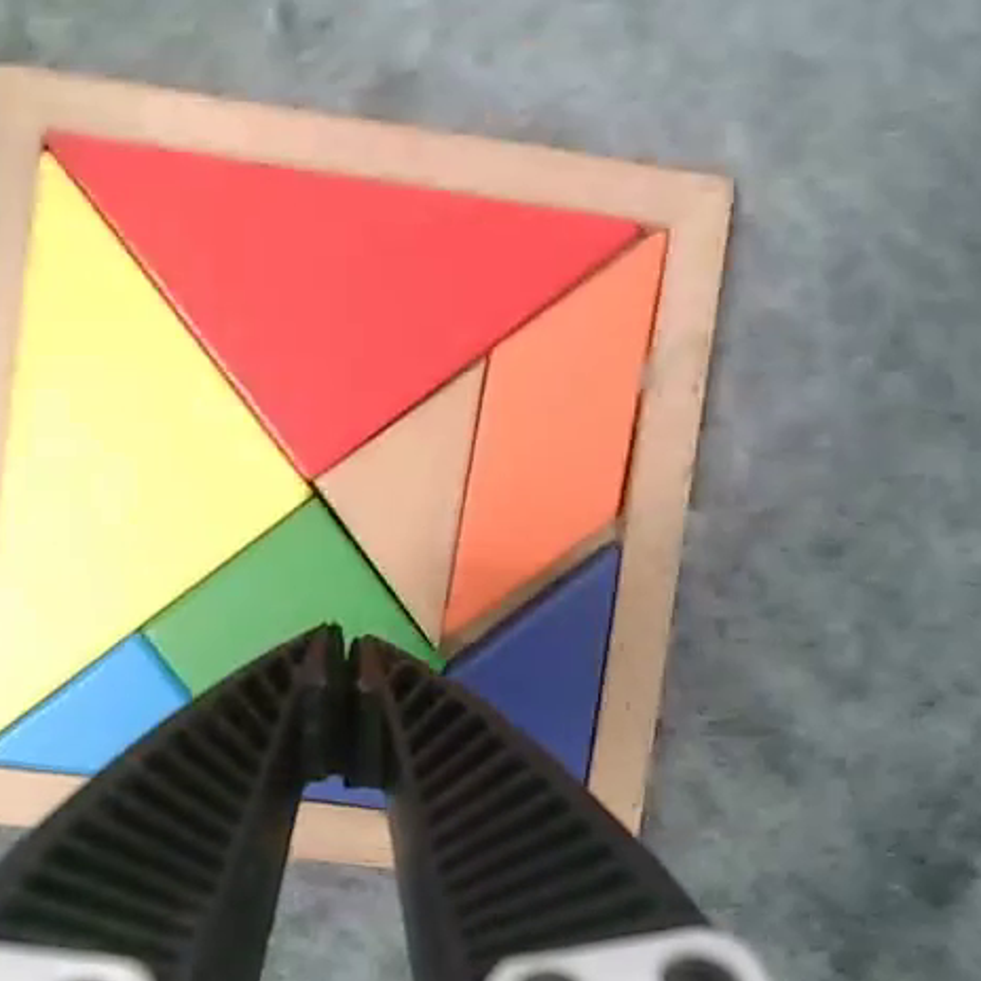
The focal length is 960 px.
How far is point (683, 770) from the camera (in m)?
0.172
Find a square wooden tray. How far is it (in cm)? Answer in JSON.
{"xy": [683, 485], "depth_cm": 16.1}
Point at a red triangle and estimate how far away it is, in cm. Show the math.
Pixel: (354, 297)
Opposite edges: (300, 473), (344, 176)
Size in the image = √((344 - 300)² + (473 - 176)²) = 300 px
True size ≈ 4.9 cm
Depth = focal length · true size / size in the image = 960 · 4.9 / 300 = 15.7 cm
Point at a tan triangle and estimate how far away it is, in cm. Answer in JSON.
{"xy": [406, 508], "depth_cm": 15.8}
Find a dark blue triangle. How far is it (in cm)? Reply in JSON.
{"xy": [542, 643], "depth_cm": 16.0}
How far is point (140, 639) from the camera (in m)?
0.158
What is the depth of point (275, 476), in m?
0.158
